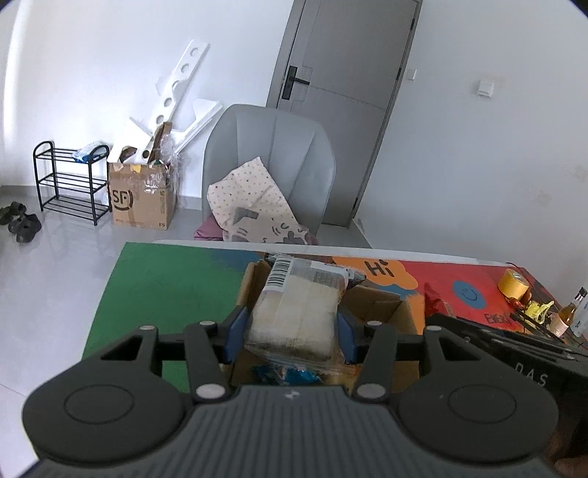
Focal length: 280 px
Pixel x=134, y=433 lies at roughly 4 centimeters from the camera.
The scene depth at pixel x=205, y=67 is 136 centimeters.
The camera is separated from pixel x=497, y=323 by 42 centimeters.
A string stretched from pixel x=205, y=67 to pixel x=318, y=142 would measure 104 centimeters.
Between pixel x=205, y=303 and pixel x=318, y=142, the greater distance from the camera belongs to pixel x=318, y=142.
As the crow flies, pixel x=104, y=105 to pixel x=205, y=303 is 179 centimeters.
